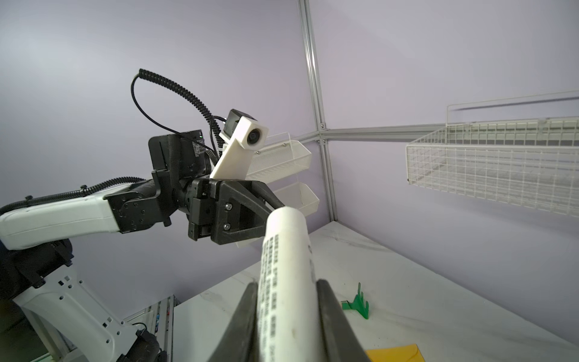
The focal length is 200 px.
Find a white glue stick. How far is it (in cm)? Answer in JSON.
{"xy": [290, 340], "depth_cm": 5.9}
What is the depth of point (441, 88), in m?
0.476
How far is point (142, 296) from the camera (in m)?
0.711
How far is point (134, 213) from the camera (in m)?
0.284
